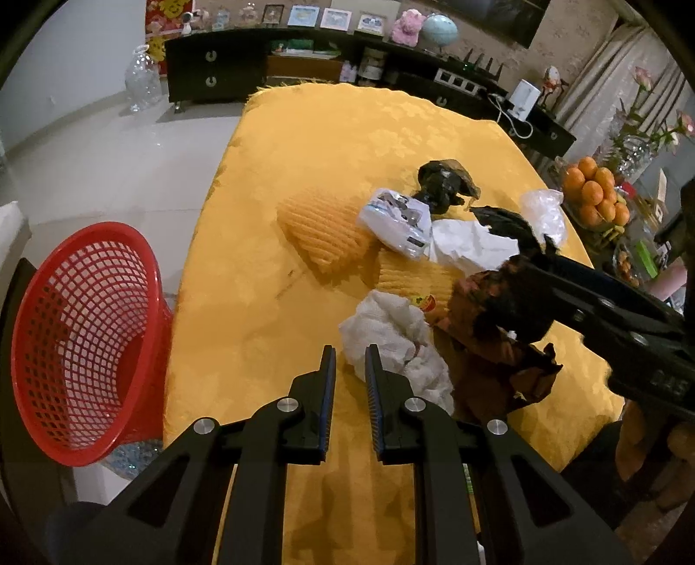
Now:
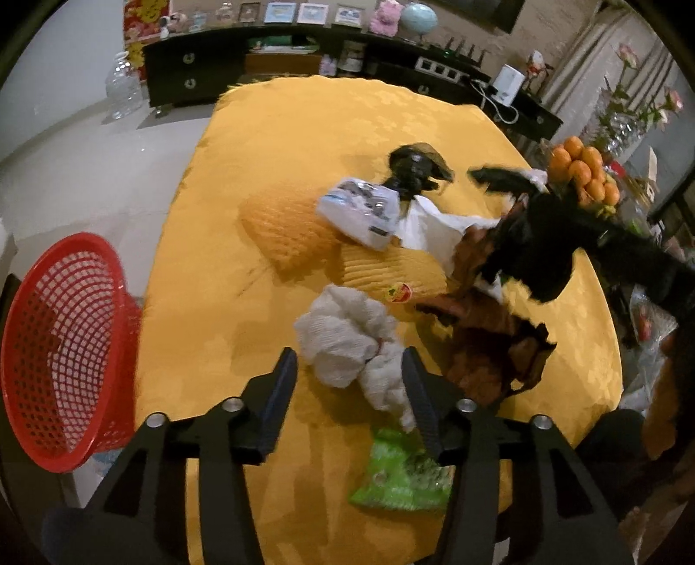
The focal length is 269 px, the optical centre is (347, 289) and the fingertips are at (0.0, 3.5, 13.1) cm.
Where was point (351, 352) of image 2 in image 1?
[395, 354]
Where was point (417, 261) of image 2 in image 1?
[445, 274]
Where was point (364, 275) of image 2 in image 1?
[397, 283]
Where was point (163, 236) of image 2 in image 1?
[197, 232]
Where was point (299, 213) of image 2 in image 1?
[339, 220]
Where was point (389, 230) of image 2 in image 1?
[425, 242]
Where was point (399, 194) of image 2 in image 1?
[429, 207]
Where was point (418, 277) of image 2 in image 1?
[444, 289]
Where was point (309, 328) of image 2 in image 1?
[355, 330]
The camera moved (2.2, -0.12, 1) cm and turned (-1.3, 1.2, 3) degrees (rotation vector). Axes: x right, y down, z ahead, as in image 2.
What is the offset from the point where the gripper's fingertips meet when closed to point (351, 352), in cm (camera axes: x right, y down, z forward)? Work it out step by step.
In image 1: (395, 354)
Lens distortion: small
With the camera's turn undone = (395, 354) rotated by (1.3, -1.2, -3) degrees = (392, 345)
Shift in x = 392 - 351 = 41 px
Pixels from centre = 392 - 347 = 45 px
Depth = (focal length × move right - pixels from centre × move ahead) / shift = (269 × 2.2 - 45 × 1) / 41 = (591.8 - 45) / 41 = 546.8 / 41 = 13.3 cm
Right of the camera = (x - centre x) × depth / focal length = (351 - 347) × 13.3 / 269 = 0.2 cm
Down from the camera = (y - centre y) × depth / focal length = (352 - 289) × 13.3 / 269 = 3.1 cm
Offset = (right, down, depth) - fingertips = (0.2, 3.1, 13.3) - (0.0, 3.5, 13.1) = (0.2, -0.4, 0.2) cm
If I closed now, would that point be between the fingertips? yes
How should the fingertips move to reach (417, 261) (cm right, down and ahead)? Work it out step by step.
In image 1: (445, 274)
Lens distortion: too large to triangulate
Depth by eye ≈ 19.4 cm
Right of the camera ≈ 5.2 cm
Down from the camera ≈ -2.0 cm
Offset = (right, down, depth) - fingertips = (5.2, -2.0, 19.4) - (0.0, 3.5, 13.1) = (5.2, -5.5, 6.3) cm
If I closed now, would that point be between the fingertips? no
